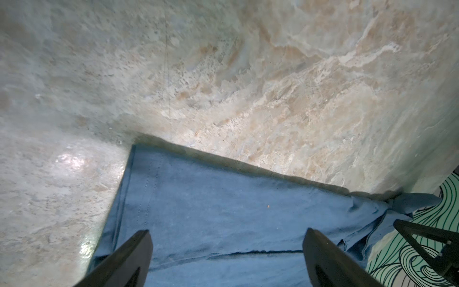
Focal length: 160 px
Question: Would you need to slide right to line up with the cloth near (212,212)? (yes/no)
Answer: No

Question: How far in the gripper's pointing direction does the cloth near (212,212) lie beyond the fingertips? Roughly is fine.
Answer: About 0.06 meters.

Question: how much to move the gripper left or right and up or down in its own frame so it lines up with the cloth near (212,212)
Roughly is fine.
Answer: Left: 0.01 meters, then down: 0.05 meters.

